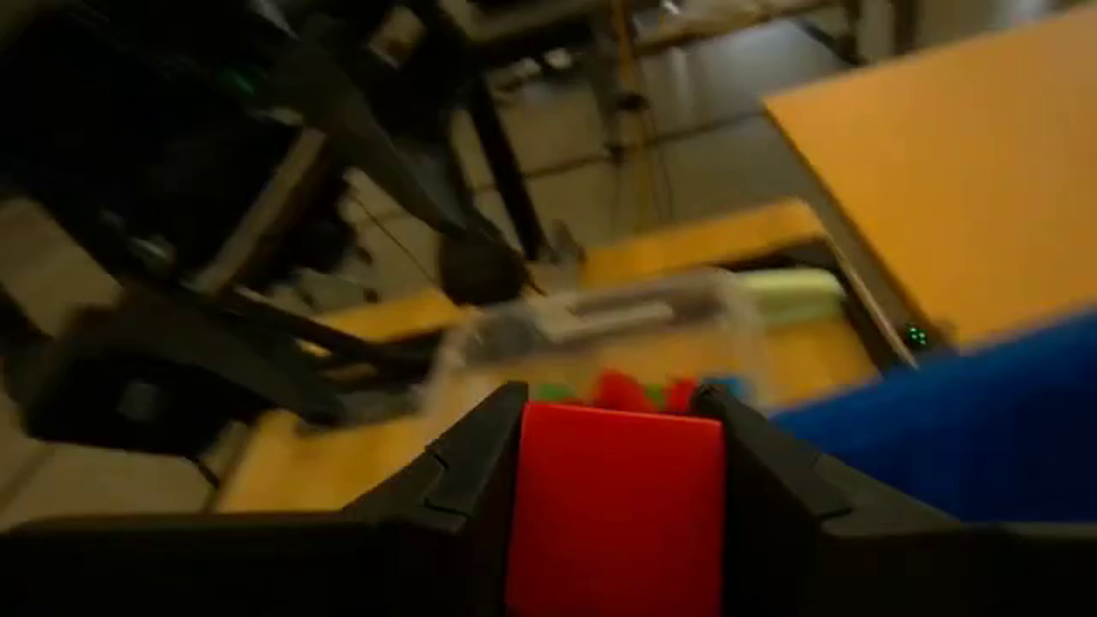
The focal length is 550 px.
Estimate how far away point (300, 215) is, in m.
0.20
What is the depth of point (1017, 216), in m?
0.60
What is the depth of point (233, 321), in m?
0.19
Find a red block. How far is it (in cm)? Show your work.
Position in the image: (619, 485)
Opposite edges: (514, 509), (723, 517)
Apparent size = √((723 − 514)² + (517 − 509)²) = 209 px
True size ≈ 3.1 cm
Distance from the camera = focal length × true size ÷ apparent size = 550 × 3.1 ÷ 209 = 8.2 cm
